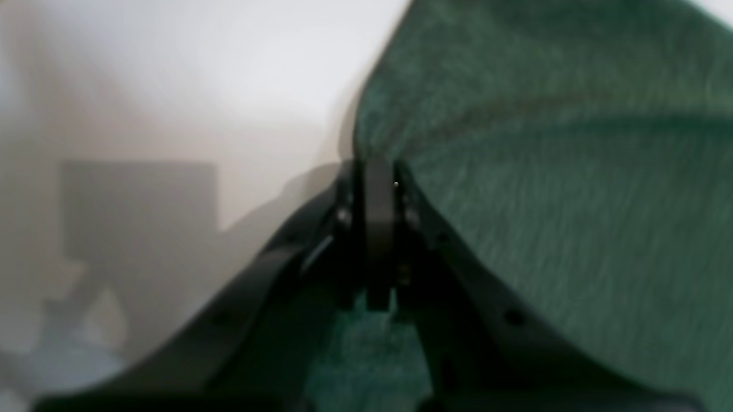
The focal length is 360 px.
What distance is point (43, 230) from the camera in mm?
129

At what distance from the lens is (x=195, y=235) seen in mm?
128

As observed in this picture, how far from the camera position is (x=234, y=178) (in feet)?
0.409

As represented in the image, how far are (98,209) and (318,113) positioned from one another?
0.283 ft

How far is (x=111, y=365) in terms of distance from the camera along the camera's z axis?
134 millimetres

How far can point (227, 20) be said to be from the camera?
118 millimetres

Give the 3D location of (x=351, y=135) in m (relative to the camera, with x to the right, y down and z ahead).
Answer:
(-0.005, -0.024, 0.121)

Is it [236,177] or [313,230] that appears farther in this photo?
[236,177]

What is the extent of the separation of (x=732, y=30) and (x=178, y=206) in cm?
20.5

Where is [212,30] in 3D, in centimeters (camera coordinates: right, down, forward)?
(-5.2, -5.9, 11.9)

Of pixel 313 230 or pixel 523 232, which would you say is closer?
pixel 313 230

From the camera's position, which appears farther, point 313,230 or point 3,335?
point 3,335

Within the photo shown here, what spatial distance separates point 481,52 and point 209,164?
102 mm

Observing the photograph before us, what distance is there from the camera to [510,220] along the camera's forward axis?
124mm

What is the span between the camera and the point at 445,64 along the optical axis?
0.389ft

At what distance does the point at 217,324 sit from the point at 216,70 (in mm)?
93

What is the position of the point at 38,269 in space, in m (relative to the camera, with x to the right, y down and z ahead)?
(-0.121, 0.023, 0.131)

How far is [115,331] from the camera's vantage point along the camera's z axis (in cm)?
13.2

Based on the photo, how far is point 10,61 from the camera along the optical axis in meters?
0.123

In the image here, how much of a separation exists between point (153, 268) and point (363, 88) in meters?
0.099

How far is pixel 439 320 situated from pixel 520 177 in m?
0.067
